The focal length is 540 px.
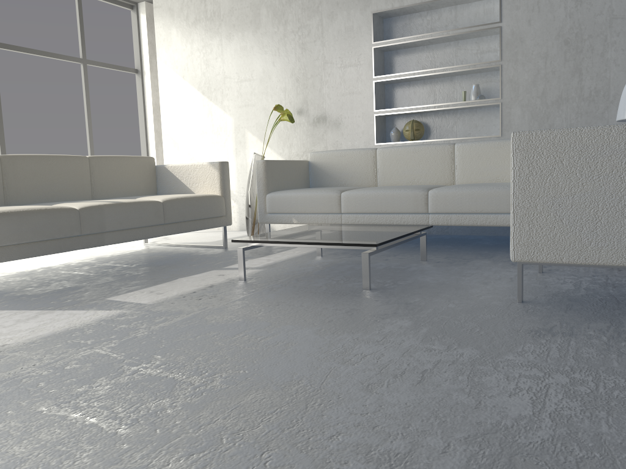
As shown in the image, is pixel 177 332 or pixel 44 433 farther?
pixel 177 332

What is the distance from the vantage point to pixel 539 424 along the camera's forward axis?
1.01 metres

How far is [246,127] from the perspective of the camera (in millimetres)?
4745

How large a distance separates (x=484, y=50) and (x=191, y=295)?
2882mm

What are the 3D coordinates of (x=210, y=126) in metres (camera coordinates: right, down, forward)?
(-0.93, -0.99, 4.93)

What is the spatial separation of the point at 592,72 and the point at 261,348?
300cm

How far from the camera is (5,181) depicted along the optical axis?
2959mm

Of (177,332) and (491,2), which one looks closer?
(177,332)

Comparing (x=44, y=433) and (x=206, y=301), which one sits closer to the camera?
(x=44, y=433)

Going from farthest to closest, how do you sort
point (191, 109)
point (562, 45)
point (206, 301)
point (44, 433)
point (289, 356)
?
point (191, 109) > point (562, 45) > point (206, 301) > point (289, 356) > point (44, 433)

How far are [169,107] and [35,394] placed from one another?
4.27 meters

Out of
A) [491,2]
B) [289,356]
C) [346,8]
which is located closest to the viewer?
[289,356]

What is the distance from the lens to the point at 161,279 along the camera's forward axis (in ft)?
8.65

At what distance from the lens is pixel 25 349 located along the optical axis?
62.9 inches

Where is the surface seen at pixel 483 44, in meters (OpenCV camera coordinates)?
(1.23, -1.37, 3.91)

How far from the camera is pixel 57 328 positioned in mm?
1807

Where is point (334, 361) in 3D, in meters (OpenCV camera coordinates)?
(0.05, 0.33, 1.39)

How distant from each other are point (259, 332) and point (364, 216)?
1827mm

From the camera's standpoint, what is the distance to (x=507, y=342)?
4.87 feet

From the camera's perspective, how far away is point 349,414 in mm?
1077

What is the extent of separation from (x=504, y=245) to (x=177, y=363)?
2.46m

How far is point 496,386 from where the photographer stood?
1.19m

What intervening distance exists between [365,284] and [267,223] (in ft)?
5.43
